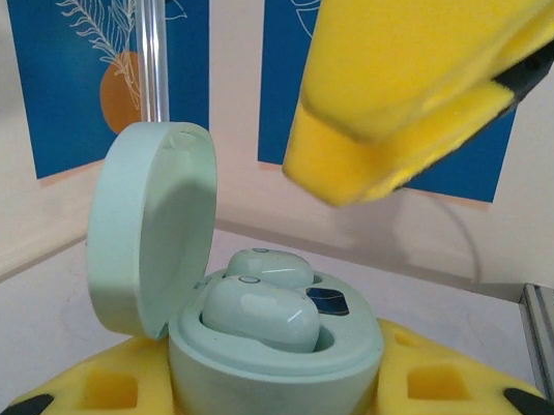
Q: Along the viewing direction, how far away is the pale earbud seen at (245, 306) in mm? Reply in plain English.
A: The depth at the pale earbud seen at (245, 306) is 65 mm.
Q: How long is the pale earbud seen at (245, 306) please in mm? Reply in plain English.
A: The real-world length of the pale earbud seen at (245, 306) comes to approximately 19 mm.
